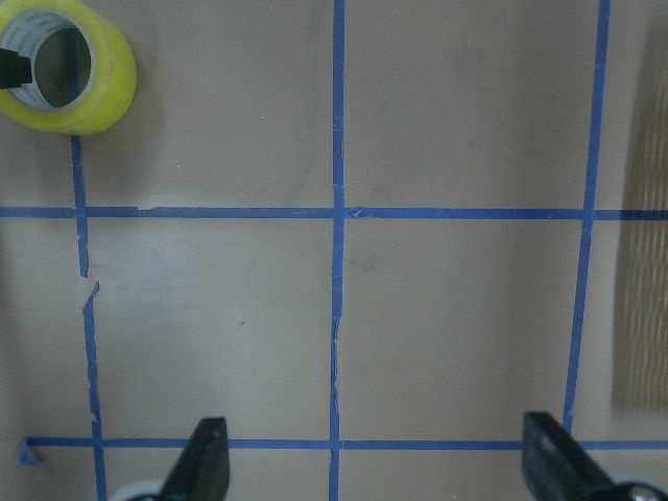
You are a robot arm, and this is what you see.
Seen from the camera, the spot at column 230, row 280 lies at a depth of 18.7 inches.
The camera sees the spot at column 206, row 246 at a depth of 18.5 inches.
The spot at column 186, row 341 lies at roughly 19.1 inches from the camera.
The camera sees the spot at column 335, row 424 at a depth of 19.7 inches.
The spot at column 3, row 466 appears at a camera distance of 20.1 inches.
From the lens, the spot at column 389, row 447 is about 19.9 inches away.
Measured from the camera, the spot at column 593, row 477 is 4.3 inches away.
The spot at column 3, row 466 and the spot at column 230, row 280 are 12.6 inches apart.
